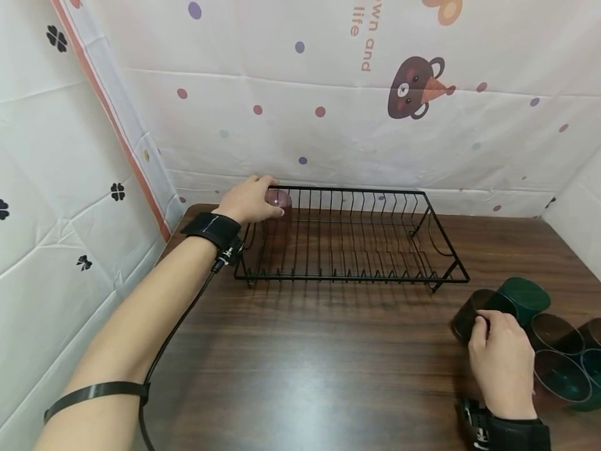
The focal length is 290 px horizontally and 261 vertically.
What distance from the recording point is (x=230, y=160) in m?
0.673

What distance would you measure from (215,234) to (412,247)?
1.423 feet

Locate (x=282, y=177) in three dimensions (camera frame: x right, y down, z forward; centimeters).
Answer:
(-4.3, -12.9, 70.6)

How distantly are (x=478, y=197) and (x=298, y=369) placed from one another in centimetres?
63.4

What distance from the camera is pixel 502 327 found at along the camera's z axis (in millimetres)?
381

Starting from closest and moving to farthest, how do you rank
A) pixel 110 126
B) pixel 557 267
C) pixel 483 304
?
pixel 110 126 < pixel 483 304 < pixel 557 267

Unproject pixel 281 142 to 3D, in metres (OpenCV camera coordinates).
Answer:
(-0.041, -0.198, 0.623)

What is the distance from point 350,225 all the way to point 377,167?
0.536 feet

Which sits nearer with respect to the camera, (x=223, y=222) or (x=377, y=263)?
(x=223, y=222)

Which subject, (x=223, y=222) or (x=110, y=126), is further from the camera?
(x=110, y=126)

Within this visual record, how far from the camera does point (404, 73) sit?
1.619ft

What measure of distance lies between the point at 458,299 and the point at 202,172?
0.655 meters

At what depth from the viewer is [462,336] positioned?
0.503 m

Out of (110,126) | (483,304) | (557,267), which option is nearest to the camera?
(110,126)

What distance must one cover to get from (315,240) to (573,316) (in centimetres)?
54.7

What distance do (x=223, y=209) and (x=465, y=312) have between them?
46.9 centimetres

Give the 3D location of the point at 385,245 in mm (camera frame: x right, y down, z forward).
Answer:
(193, 50, 645)

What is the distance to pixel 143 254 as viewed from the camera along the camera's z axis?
685 millimetres

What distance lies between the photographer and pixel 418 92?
523mm

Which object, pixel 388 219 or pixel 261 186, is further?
pixel 388 219

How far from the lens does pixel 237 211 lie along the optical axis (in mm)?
479

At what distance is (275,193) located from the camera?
657mm

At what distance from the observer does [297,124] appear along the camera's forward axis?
0.587 metres
